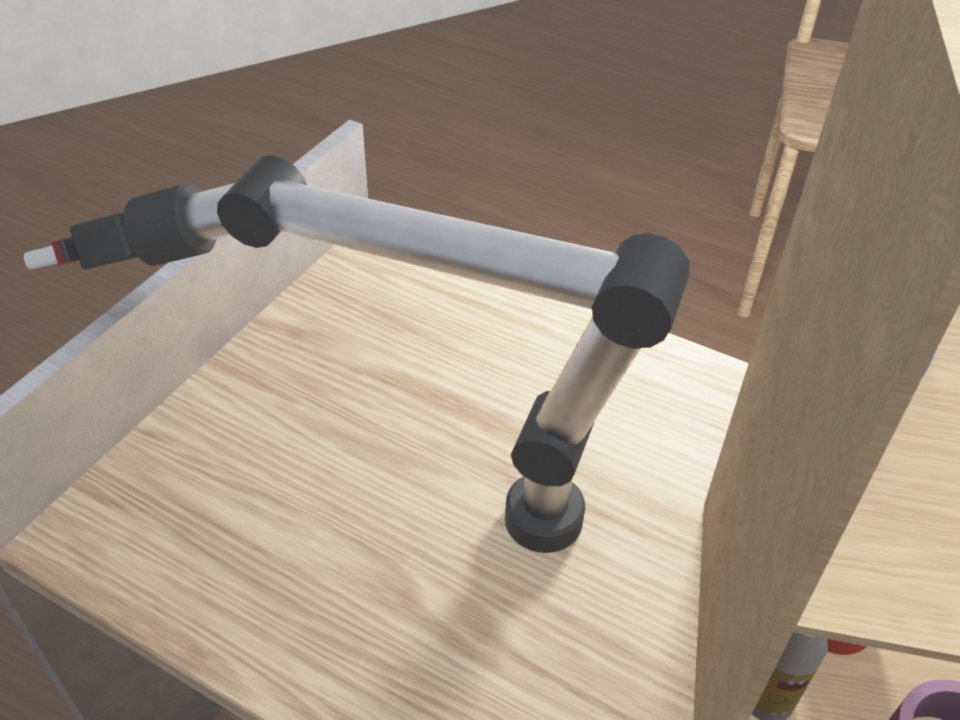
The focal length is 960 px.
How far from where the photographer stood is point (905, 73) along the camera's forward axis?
470mm

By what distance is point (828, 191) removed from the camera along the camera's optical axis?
1.994ft

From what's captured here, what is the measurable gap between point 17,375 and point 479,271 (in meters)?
1.52

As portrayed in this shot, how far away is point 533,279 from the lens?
732 mm

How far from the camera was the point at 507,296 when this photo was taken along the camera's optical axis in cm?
119.0

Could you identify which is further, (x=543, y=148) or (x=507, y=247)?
(x=543, y=148)

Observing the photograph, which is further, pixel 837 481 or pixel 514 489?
pixel 514 489

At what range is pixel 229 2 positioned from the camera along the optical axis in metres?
2.70

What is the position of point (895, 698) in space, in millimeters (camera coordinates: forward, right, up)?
(825, 357, -291)

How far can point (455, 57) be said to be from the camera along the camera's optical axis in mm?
2906

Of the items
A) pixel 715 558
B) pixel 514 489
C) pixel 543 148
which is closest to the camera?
pixel 715 558

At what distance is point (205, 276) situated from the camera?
1040 mm

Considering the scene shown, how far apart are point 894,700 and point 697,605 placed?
180 millimetres

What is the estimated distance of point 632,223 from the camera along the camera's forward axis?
7.693 ft

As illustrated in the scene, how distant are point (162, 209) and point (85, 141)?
6.177 feet

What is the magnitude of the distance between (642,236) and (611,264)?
0.112 feet

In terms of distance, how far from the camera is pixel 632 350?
0.73 metres

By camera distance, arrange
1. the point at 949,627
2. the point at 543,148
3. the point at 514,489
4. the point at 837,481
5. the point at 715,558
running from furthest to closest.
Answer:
the point at 543,148
the point at 514,489
the point at 715,558
the point at 949,627
the point at 837,481

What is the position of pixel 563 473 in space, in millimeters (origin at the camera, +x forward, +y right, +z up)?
(839, 73, -99)

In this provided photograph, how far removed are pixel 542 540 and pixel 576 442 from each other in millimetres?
128

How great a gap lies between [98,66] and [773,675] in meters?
2.49

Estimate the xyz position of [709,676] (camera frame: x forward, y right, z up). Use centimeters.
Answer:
(76.7, 18.4, -25.3)

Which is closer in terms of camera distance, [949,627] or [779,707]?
[949,627]
